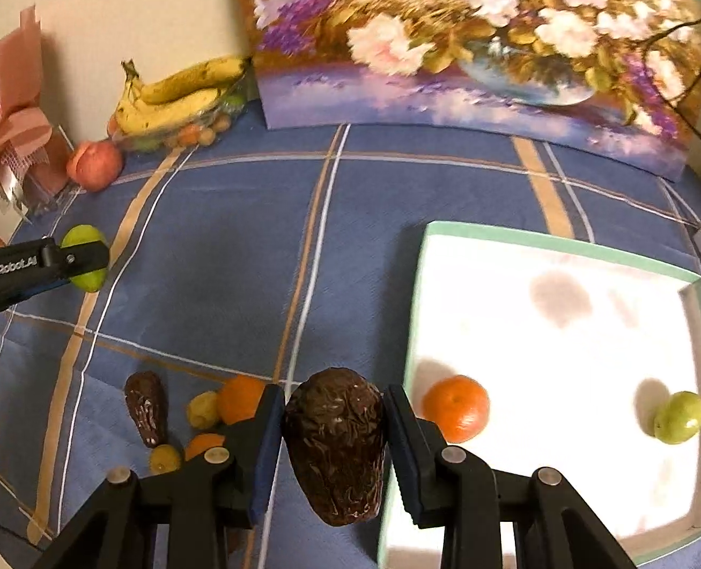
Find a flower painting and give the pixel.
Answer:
(466, 32)

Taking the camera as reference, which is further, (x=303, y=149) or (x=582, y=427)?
(x=303, y=149)

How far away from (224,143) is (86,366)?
0.30 m

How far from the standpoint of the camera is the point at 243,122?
392mm

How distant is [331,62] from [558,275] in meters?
0.31

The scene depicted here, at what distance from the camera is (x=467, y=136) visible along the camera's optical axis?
32.6 cm

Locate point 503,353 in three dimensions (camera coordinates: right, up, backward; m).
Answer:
(0.103, -0.044, -0.200)

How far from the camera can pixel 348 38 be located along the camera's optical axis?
277 millimetres

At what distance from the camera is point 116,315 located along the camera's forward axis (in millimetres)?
249

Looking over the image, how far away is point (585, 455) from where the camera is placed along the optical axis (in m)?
0.15

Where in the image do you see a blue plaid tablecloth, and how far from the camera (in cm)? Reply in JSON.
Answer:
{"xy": [236, 284], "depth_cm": 25.2}

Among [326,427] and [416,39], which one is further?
[416,39]

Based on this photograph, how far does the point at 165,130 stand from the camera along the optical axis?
343 millimetres

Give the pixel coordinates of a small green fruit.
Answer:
(679, 417)

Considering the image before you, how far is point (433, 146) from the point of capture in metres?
0.32

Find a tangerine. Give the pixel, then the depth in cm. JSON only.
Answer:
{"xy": [456, 409], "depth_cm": 15.7}

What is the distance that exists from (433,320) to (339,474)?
14.4 centimetres

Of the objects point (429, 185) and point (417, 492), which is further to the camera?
point (429, 185)

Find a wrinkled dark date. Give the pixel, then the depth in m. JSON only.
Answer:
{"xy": [335, 456], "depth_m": 0.092}

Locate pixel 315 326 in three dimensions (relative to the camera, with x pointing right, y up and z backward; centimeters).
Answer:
(-2.5, -2.9, -22.7)

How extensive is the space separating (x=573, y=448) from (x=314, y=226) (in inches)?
10.30

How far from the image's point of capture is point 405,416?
90mm
